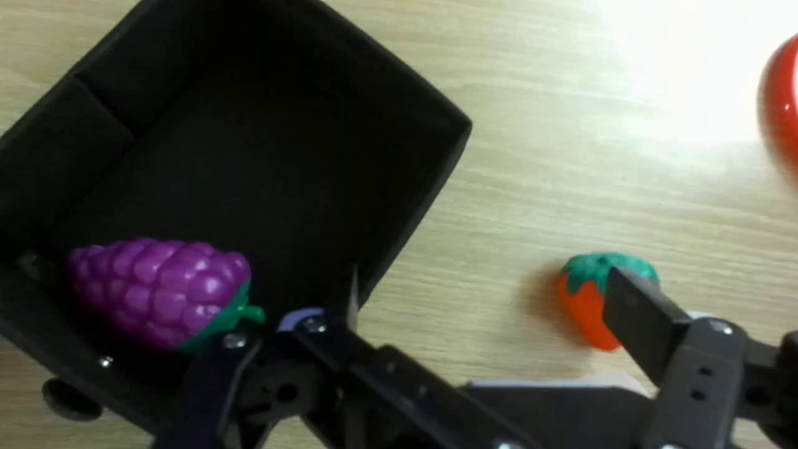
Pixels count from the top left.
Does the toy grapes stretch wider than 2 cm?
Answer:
Yep
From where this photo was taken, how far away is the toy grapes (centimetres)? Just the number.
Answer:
17.7
